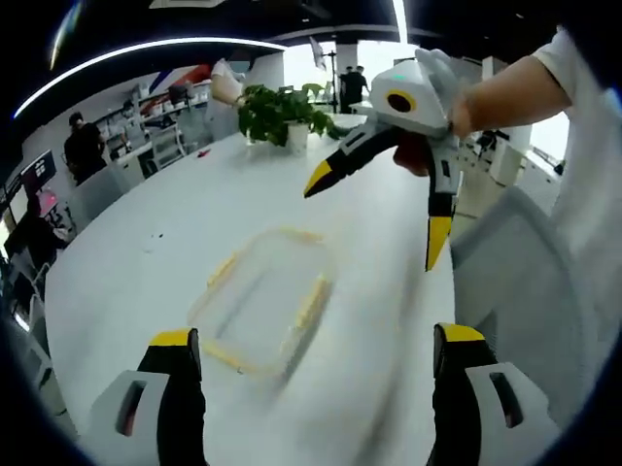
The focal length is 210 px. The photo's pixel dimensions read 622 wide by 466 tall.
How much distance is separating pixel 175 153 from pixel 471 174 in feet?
15.084

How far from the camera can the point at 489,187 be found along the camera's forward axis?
231.1cm

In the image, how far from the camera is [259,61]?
394.8cm

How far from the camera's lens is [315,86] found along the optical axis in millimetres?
660

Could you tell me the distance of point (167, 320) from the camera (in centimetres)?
23.1

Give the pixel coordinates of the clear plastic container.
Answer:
(260,299)

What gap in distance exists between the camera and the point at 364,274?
30.2 centimetres

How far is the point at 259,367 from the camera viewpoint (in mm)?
196

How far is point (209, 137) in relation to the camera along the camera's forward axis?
4.742 feet

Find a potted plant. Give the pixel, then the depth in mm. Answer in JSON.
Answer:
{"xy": [282, 112], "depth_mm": 607}

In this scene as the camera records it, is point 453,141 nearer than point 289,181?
Yes

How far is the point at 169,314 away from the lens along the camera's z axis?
0.240 metres

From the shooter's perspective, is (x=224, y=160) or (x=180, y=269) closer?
(x=180, y=269)

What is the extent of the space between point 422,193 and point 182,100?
4.121 metres

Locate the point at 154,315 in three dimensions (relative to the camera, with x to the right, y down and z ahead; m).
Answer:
(-0.259, 0.129, 0.235)

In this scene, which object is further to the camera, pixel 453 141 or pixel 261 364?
pixel 261 364

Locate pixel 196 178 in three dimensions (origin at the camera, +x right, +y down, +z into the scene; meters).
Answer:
(-0.431, -0.202, 0.637)

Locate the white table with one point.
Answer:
(136, 262)

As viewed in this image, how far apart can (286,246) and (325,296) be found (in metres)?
0.122

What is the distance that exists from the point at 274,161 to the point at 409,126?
0.593 m
